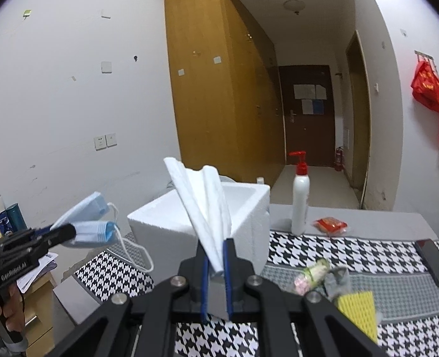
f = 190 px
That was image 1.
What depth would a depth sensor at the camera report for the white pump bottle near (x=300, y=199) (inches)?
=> approx. 16.0 inches
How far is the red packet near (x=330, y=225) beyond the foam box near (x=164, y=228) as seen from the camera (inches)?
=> approx. 7.4 inches
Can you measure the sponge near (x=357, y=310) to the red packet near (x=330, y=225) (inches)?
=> approx. 10.9 inches
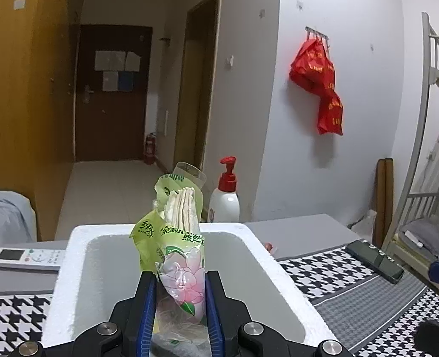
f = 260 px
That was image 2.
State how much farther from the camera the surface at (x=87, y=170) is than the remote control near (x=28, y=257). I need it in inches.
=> approx. 111.3 inches
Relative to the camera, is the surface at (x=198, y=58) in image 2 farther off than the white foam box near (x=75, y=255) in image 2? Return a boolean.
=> true
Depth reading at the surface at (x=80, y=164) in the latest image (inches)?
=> approx. 133.3 inches
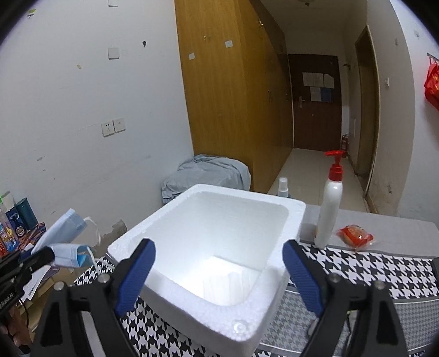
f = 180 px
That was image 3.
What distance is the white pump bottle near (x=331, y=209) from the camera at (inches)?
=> approx. 10.9 inches
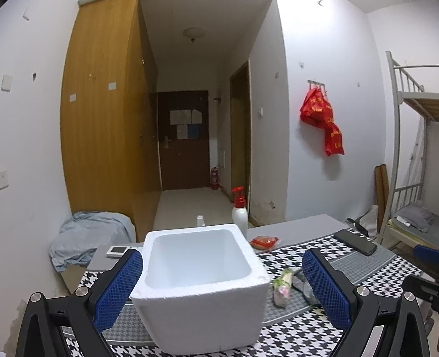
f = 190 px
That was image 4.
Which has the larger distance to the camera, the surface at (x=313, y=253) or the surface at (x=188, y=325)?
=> the surface at (x=188, y=325)
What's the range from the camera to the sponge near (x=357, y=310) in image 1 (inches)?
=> approx. 6.3 inches
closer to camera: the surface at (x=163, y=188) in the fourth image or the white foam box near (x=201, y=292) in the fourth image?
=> the white foam box near (x=201, y=292) in the fourth image
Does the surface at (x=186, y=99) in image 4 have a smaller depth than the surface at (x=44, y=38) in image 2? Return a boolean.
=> false
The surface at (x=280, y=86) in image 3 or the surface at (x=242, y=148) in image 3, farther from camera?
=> the surface at (x=280, y=86) in image 3
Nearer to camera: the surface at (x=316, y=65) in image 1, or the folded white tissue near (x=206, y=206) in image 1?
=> the folded white tissue near (x=206, y=206) in image 1
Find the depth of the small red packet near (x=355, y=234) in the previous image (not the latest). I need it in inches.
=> approx. 11.6 inches
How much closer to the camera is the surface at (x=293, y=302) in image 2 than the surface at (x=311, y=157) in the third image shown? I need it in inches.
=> 114.3 inches
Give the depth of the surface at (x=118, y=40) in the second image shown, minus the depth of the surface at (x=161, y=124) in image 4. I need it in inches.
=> -21.1 inches
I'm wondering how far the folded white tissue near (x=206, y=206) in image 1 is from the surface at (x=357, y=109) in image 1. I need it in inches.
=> approx. 113.8 inches
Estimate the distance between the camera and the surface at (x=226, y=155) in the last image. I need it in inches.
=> approx. 132.5 inches
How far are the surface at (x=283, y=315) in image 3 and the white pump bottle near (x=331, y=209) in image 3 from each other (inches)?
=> approx. 8.0 inches
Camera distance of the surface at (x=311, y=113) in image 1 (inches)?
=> approx. 132.2 inches
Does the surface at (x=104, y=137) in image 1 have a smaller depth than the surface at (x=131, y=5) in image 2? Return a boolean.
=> true
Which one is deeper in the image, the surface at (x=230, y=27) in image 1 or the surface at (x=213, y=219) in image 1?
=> the surface at (x=230, y=27) in image 1
